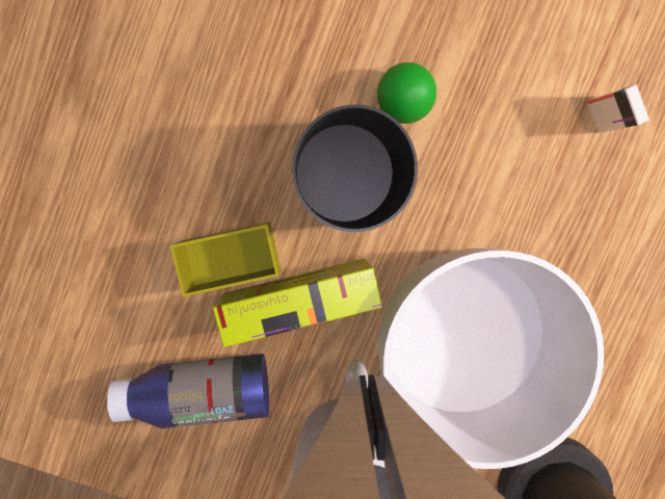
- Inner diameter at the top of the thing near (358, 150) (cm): 7 centimeters
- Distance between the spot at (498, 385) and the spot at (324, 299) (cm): 17 centimeters
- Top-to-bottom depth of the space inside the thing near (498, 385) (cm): 7 centimeters
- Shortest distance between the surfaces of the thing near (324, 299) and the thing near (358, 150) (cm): 3 centimeters
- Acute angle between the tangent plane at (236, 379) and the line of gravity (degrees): 56 deg
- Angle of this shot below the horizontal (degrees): 83 deg
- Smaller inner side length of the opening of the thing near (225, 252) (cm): 3 centimeters
